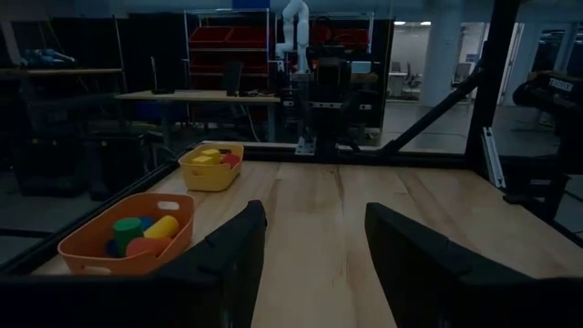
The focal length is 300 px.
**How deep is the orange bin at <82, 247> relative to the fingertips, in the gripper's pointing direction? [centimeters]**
18.8

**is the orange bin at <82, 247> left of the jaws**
yes

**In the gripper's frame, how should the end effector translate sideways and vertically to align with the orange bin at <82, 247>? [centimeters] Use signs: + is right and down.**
[-25.5, 14.8]

